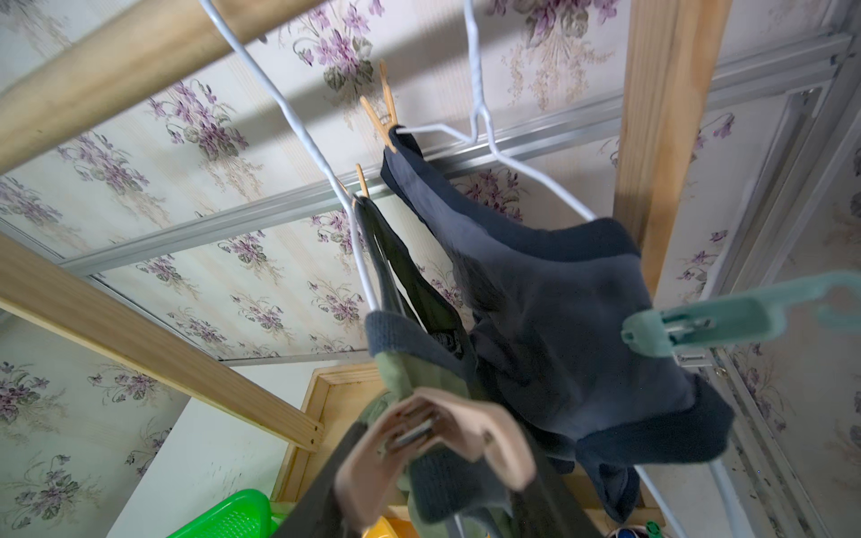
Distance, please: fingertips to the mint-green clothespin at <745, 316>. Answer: Roughly 9.7 cm
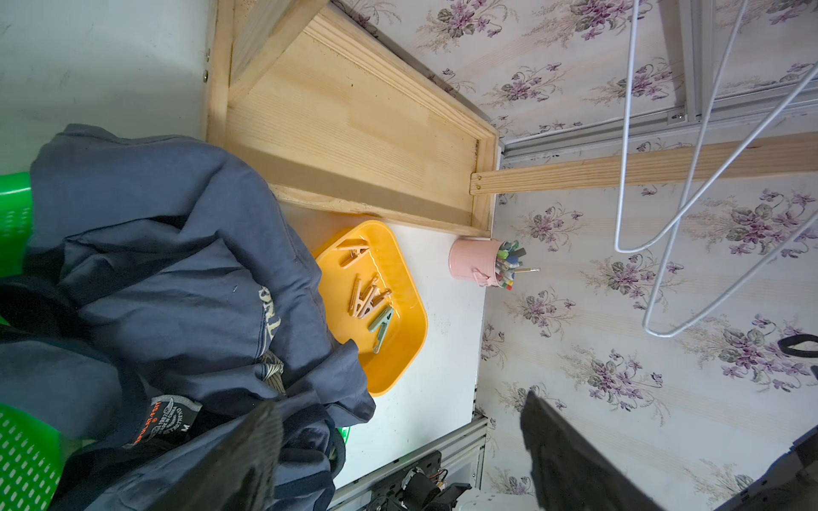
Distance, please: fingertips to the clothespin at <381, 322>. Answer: Roughly 41.9 cm
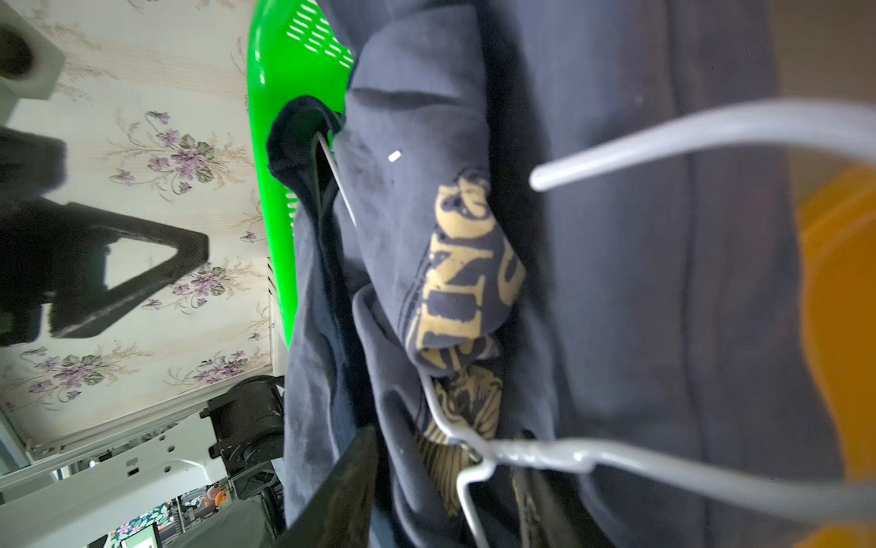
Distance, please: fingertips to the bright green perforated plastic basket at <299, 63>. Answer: Roughly 24.9 cm
